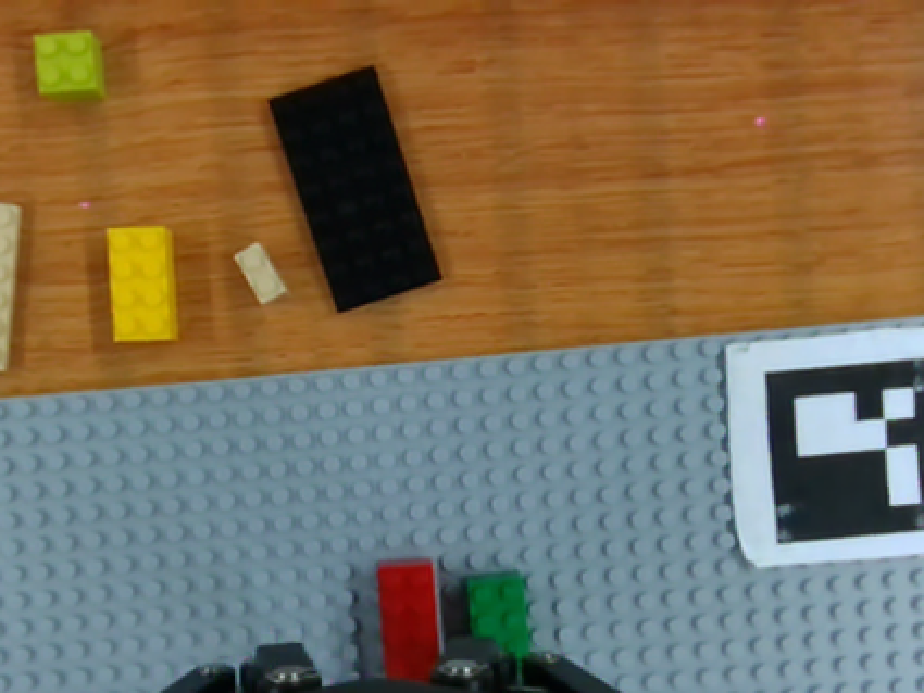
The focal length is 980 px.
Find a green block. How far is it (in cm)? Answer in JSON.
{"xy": [66, 51], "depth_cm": 27.4}
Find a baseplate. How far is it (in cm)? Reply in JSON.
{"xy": [164, 524], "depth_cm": 29.0}
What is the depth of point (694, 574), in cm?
28.7
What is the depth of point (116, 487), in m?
0.29
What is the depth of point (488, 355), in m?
0.29
